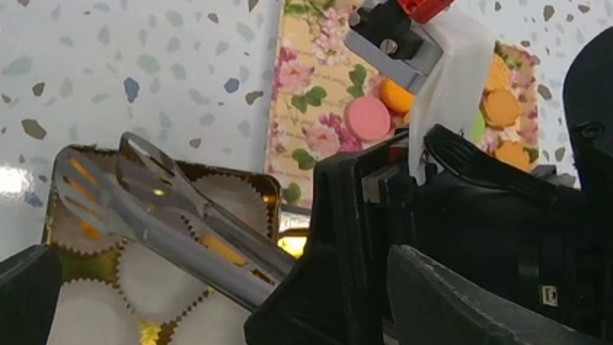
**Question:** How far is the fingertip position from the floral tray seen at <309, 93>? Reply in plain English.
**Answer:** Straight-line range from the fingertips to the floral tray seen at <309, 93>: 393 millimetres.

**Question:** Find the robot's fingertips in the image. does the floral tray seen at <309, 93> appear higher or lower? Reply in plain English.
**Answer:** In the image, the floral tray seen at <309, 93> appears higher than the robot's fingertips.

